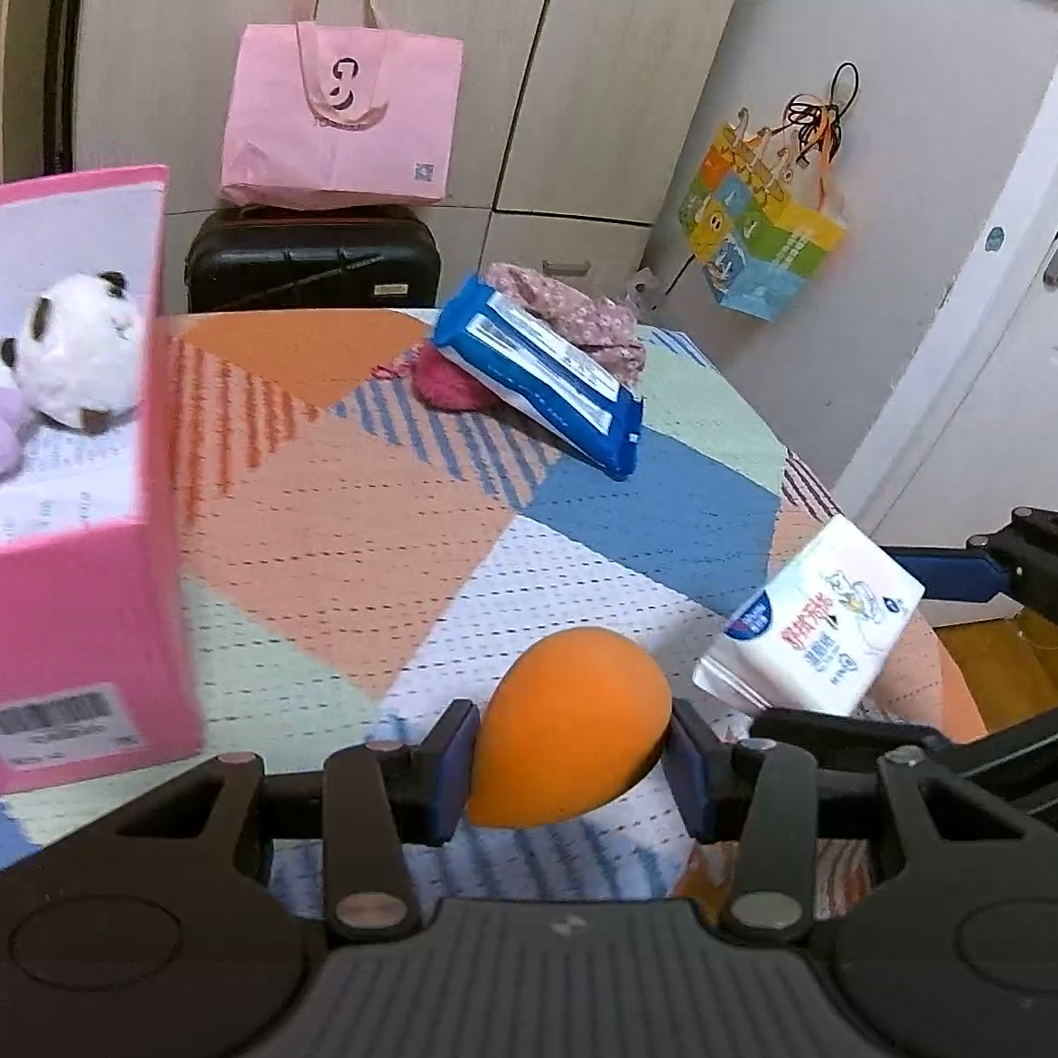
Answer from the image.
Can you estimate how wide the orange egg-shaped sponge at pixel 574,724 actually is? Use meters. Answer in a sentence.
I'd say 0.037 metres.

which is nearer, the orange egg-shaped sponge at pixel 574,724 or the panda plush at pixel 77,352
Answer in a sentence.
The orange egg-shaped sponge sits closer.

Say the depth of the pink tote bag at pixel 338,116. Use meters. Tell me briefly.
Approximately 0.705 metres.

